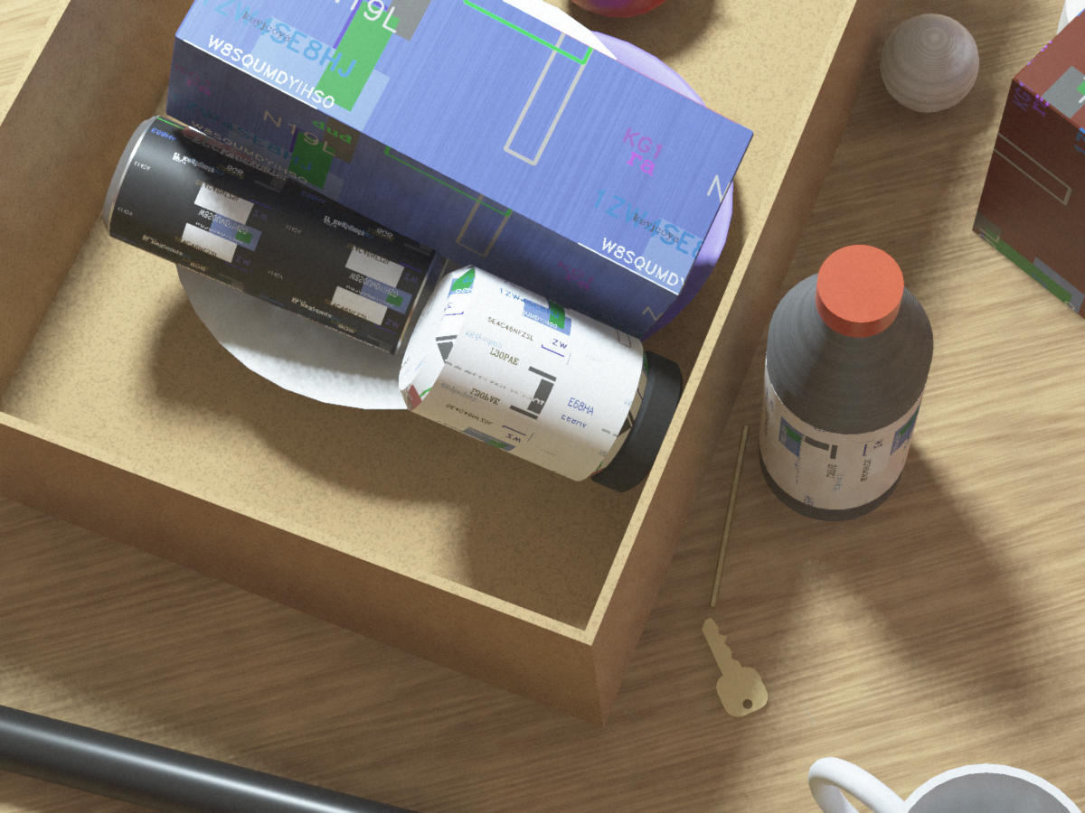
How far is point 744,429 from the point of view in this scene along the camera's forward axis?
0.917 metres

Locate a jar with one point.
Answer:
[539,380]

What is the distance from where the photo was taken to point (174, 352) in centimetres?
94.6

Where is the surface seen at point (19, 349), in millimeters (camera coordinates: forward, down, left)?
(943, -25, 226)

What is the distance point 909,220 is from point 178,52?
33.3cm

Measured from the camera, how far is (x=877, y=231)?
0.951 meters

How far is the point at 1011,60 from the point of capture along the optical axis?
97.9 centimetres

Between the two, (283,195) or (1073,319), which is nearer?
(283,195)

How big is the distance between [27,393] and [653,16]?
328mm

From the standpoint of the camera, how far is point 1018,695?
87.0 cm

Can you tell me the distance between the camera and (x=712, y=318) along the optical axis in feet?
3.073

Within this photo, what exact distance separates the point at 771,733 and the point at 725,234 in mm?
213

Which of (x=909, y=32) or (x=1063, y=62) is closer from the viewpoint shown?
(x=1063, y=62)

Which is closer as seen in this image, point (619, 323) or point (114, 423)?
point (619, 323)

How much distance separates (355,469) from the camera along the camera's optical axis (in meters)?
0.920

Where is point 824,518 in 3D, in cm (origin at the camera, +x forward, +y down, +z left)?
(90.0, 4.7, -11.6)

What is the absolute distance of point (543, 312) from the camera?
826 mm

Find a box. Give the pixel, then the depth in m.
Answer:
(470, 138), 0.806 m

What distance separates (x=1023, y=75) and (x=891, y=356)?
131mm
